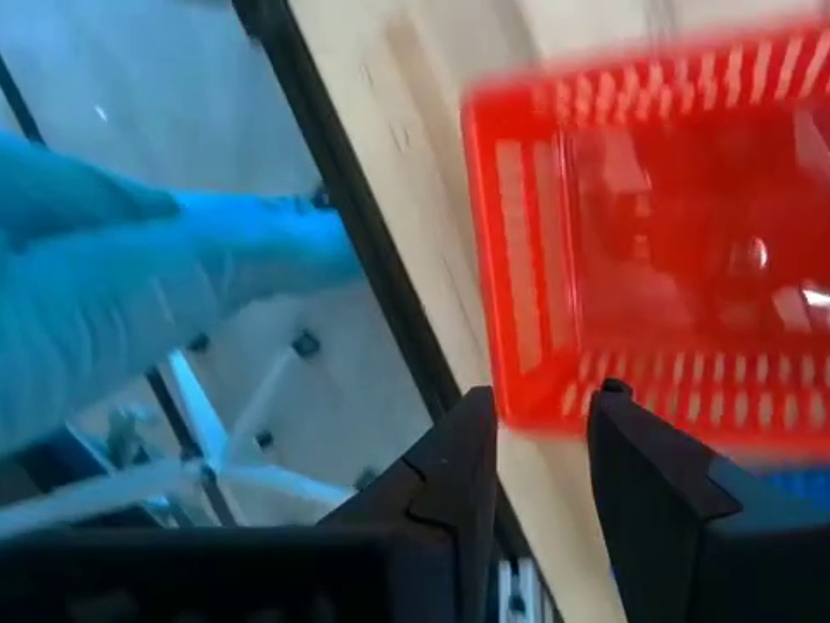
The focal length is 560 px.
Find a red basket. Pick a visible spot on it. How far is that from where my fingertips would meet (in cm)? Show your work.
Where the fingertips would meet: at (544, 409), depth: about 10.9 cm
Red basket: at (754, 196), depth: about 19.6 cm
Ahead = object depth - fingertip depth = 19.6 - 10.9 = 8.7 cm
Right of the fingertips: about 8.2 cm
Down from the fingertips: about -5.9 cm
Total distance = sqrt(ahead^2 + right^2 + down^2) = sqrt(8.7^2 + 8.2^2 + (-5.9)^2) = 13.3 cm
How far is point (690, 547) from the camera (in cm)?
6.4
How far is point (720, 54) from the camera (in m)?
0.153
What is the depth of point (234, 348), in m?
1.483
